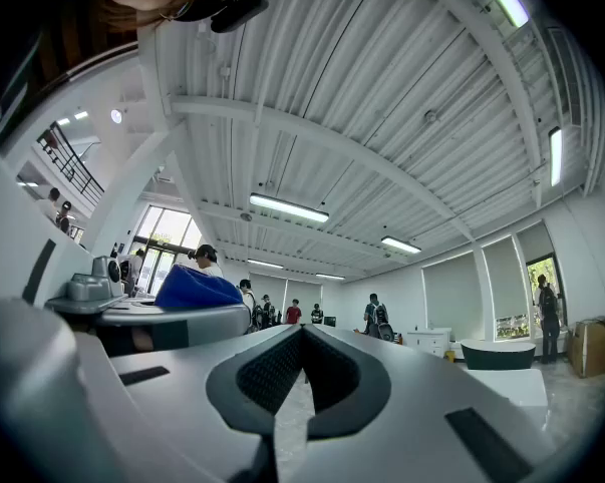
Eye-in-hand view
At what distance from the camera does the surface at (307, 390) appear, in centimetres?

Around 164.8 cm

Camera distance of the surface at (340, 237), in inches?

Around 130.2 in

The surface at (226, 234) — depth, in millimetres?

Around 3885 mm

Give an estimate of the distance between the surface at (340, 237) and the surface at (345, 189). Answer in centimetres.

Around 136.8 cm

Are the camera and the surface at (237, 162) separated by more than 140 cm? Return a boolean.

True

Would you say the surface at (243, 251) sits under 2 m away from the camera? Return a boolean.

False

